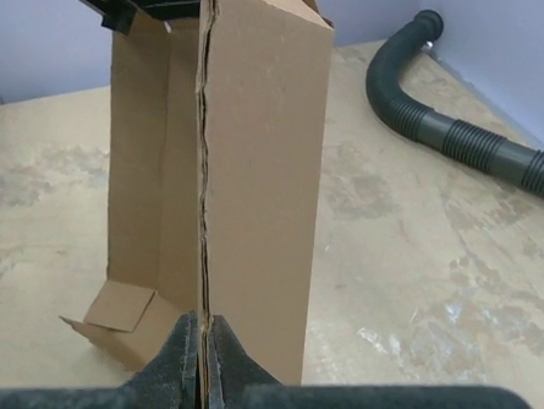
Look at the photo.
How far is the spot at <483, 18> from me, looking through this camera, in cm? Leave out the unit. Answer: 83
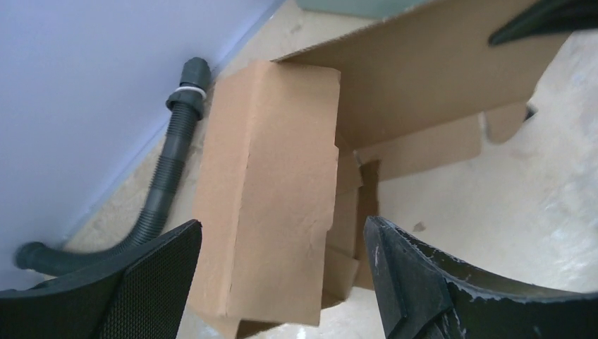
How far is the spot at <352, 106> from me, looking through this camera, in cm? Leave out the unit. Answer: 32
